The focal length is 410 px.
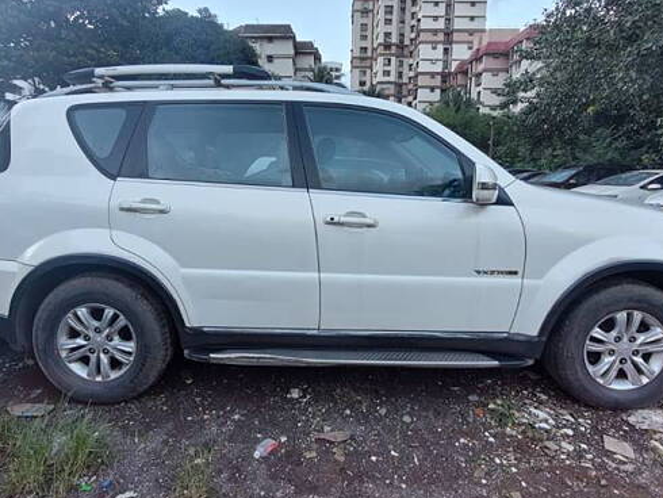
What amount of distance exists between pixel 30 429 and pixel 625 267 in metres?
3.27

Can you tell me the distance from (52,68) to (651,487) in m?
13.3

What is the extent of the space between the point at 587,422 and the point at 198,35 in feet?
78.1

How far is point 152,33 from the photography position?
13037mm

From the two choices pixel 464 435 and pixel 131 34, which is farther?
pixel 131 34

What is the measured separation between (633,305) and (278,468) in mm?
2139

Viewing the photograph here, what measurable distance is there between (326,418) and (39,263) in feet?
6.06

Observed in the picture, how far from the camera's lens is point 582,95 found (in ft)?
38.8

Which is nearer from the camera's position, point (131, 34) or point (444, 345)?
point (444, 345)

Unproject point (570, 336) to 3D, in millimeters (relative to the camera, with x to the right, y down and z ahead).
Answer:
(1358, 493, 2409)

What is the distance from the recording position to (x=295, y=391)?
8.57ft

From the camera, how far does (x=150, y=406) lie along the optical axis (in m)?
2.42

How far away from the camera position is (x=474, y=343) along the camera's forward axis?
2.40 meters

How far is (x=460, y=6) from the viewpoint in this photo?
54.4 metres

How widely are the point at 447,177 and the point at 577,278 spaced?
894 millimetres

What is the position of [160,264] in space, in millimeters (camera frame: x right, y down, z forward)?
(-963, 84, 2243)

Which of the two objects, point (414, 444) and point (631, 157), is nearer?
point (414, 444)

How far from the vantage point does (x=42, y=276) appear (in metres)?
2.26

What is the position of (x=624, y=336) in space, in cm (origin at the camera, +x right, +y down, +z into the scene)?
(168, 50, 244)

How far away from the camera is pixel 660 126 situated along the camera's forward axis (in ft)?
34.7

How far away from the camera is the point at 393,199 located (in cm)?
226
